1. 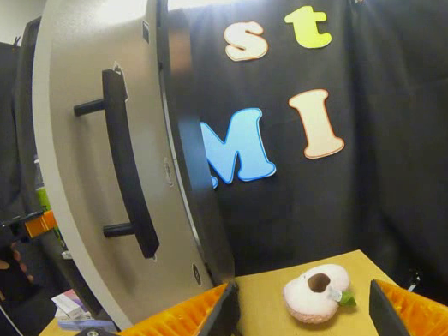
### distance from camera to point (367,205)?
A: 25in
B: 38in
B

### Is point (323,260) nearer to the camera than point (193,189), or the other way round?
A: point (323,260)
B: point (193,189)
B

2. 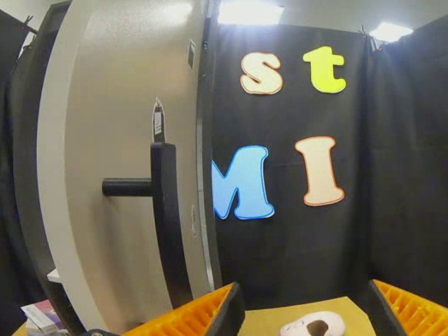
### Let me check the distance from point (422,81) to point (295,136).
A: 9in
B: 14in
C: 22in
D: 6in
C

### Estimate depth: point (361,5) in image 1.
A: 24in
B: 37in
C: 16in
B

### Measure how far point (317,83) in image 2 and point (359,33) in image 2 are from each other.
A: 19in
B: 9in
A

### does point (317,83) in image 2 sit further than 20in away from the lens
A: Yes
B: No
A

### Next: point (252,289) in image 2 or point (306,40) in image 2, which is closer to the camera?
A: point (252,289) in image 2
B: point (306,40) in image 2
A

